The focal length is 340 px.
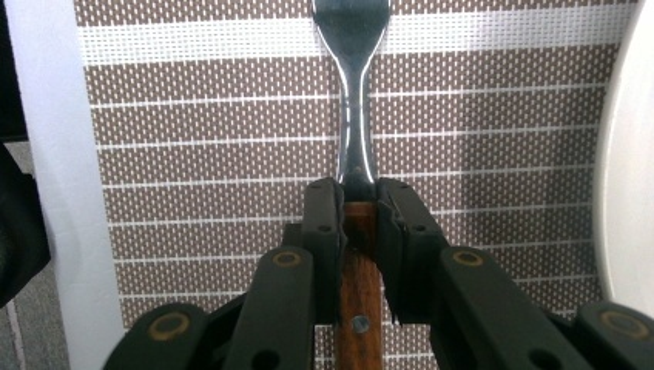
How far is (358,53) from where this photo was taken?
85 millimetres

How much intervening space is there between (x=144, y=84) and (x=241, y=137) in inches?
1.33

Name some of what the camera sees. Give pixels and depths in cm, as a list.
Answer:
- brown wooden handle [360, 282]: 9.1 cm

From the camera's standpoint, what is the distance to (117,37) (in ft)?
0.330

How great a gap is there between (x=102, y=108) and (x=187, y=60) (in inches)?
1.22

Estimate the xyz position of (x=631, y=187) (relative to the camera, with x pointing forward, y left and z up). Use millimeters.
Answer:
(79, -72, -1)

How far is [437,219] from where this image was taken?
112 mm

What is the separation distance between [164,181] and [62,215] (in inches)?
1.45

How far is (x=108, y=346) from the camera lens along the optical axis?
0.392 ft

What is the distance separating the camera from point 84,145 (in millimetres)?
106

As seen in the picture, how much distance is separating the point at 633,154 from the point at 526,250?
47 mm

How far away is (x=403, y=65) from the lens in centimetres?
10.3

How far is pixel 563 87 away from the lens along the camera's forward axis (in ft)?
0.345

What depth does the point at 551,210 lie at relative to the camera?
112mm

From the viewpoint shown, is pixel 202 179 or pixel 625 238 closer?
pixel 625 238

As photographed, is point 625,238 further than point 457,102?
No

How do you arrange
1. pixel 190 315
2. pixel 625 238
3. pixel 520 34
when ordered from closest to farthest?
1. pixel 190 315
2. pixel 625 238
3. pixel 520 34

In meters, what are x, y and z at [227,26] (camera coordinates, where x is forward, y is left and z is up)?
(0.100, 0.030, 0.047)
